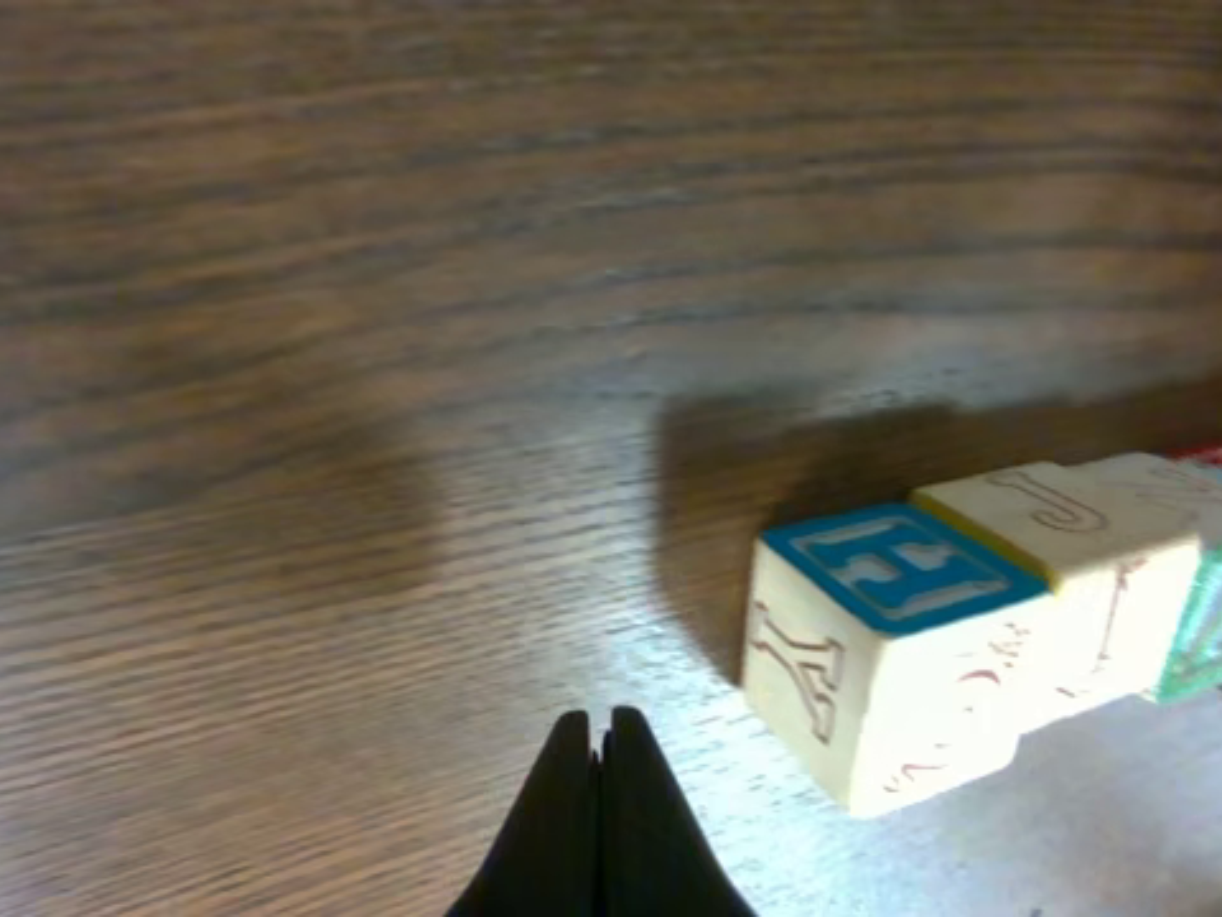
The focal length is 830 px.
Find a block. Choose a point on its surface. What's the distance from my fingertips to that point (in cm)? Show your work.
Where the fingertips would meet: pixel (600, 753), depth ~ 9.5 cm
Block: pixel (892, 612), depth ~ 10.9 cm
Forward = object depth - fingertip depth = 10.9 - 9.5 = 1.4 cm
Right of the fingertips ~ 3.8 cm
Down from the fingertips ~ -1.4 cm
Total distance = sqrt(forward**2 + right**2 + down**2) = sqrt(1.4**2 + 3.8**2 + (-1.4)**2) = 4.3 cm
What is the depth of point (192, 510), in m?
0.092
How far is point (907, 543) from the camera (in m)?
0.124
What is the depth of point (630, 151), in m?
0.098
